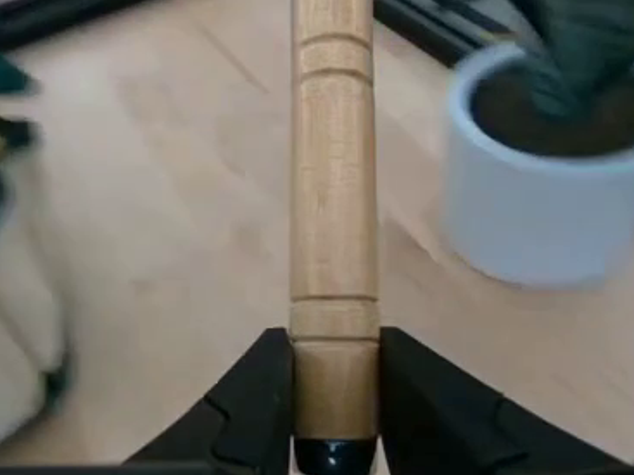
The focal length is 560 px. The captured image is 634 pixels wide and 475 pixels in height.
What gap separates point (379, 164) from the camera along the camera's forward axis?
34.0cm

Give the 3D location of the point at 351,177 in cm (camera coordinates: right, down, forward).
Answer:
(0.6, -1.1, 10.4)

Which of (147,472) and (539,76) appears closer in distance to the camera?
(147,472)

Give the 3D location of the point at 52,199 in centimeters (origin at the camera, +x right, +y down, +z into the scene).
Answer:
(-16.9, -2.4, 34.4)

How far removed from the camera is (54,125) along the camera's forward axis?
39.9cm

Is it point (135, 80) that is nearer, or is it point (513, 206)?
point (513, 206)

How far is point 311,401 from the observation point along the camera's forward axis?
93mm

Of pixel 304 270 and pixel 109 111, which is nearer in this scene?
pixel 304 270

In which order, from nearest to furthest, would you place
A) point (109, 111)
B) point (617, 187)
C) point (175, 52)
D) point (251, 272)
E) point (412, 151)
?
point (617, 187) < point (251, 272) < point (412, 151) < point (109, 111) < point (175, 52)

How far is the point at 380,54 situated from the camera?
0.42 metres

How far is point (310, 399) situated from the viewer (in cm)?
9.3

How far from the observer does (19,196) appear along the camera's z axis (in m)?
0.21

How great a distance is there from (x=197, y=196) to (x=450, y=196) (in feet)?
0.49

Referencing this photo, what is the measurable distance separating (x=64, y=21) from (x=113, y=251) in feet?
0.95

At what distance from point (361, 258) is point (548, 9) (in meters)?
0.14

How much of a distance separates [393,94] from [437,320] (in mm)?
181

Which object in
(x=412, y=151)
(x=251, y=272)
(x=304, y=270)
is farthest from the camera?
(x=412, y=151)

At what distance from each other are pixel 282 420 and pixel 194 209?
268mm

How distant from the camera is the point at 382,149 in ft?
1.14

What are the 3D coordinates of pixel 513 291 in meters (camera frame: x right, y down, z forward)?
(0.093, 0.026, 0.272)

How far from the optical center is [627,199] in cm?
23.5

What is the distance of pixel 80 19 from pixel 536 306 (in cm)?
45.2

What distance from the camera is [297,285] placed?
10.0 cm
